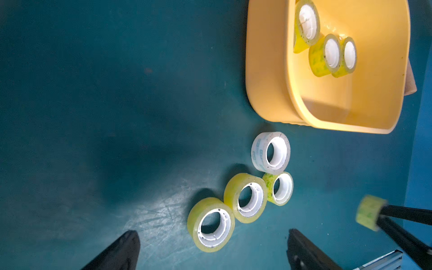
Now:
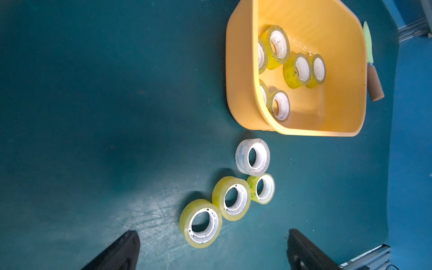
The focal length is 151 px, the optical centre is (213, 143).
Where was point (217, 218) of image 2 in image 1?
[229, 220]
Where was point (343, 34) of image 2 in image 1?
[384, 12]
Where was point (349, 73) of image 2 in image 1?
[385, 60]
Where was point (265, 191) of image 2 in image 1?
[282, 191]
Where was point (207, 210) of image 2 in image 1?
[218, 211]
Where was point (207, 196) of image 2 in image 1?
[219, 194]
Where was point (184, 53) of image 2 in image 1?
[199, 26]
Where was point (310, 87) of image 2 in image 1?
[337, 76]
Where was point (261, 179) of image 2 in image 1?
[278, 178]
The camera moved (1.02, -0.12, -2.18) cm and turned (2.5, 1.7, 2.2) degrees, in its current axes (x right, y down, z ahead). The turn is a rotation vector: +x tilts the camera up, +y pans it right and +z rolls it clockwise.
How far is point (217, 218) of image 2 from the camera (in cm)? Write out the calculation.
In image 1: (229, 220)
Lens distortion: small, but non-square pixels can throw off triangulation
Estimated depth: about 16.8 cm
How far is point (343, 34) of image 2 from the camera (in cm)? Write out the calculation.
In image 1: (384, 12)
Lens distortion: small, but non-square pixels can throw off triangulation
Estimated depth: about 22.9 cm
